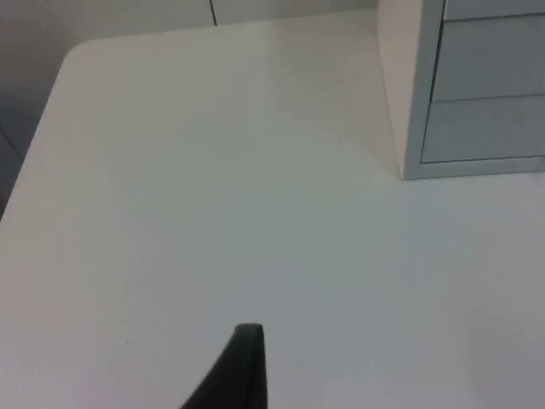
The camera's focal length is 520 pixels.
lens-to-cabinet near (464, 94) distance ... 44 centimeters.
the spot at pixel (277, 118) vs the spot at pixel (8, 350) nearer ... The spot at pixel (8, 350).
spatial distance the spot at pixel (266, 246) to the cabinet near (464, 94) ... 22 centimeters.
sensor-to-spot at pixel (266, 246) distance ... 48 centimeters.
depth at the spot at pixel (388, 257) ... 46 centimeters.
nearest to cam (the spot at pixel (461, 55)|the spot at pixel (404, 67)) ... The spot at pixel (461, 55).
